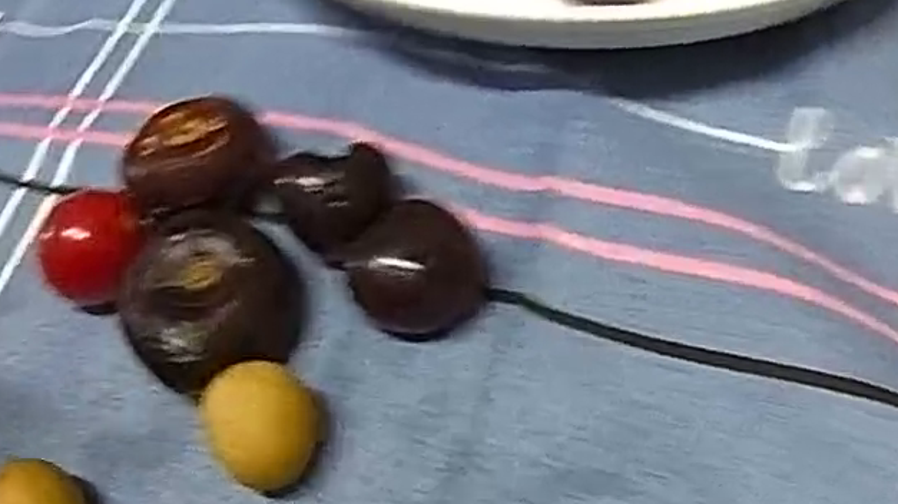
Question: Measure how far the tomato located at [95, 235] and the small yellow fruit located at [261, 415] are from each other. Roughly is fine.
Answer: 7 centimeters

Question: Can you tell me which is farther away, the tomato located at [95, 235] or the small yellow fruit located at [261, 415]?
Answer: the tomato

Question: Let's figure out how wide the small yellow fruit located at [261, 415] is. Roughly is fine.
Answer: 3 centimeters

